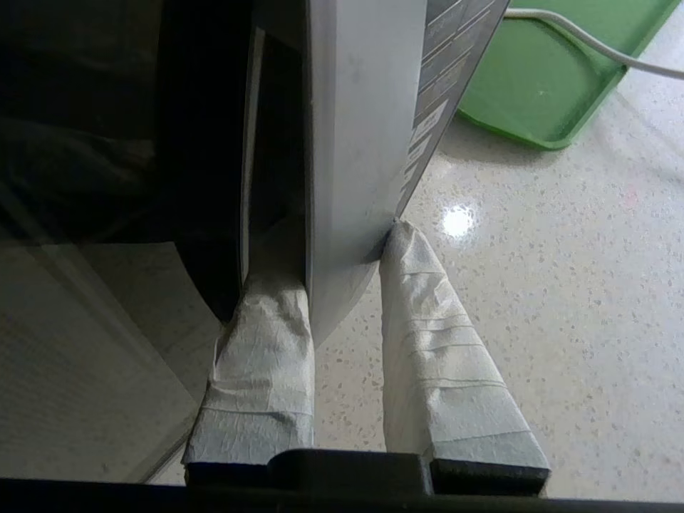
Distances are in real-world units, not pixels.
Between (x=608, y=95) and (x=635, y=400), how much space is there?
9.10 inches

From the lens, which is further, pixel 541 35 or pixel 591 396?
pixel 541 35

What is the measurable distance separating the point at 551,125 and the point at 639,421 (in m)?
0.20

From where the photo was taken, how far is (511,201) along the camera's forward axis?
309 mm

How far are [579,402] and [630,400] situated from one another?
0.03m

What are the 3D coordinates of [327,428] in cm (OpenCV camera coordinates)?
(-0.8, 8.7, 23.1)

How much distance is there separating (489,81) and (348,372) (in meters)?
0.24

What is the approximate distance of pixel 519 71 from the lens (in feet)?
1.18

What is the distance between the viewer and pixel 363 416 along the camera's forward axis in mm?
233

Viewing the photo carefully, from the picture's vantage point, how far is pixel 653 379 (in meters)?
0.29

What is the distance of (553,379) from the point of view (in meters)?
0.27

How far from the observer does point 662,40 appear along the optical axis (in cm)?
42.2

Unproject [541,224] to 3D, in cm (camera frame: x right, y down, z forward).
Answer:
(12.8, -2.0, 30.9)

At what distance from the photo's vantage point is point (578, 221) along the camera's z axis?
1.042 feet

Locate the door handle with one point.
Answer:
(351, 178)

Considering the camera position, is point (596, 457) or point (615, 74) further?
point (615, 74)

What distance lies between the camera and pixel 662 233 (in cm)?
33.2
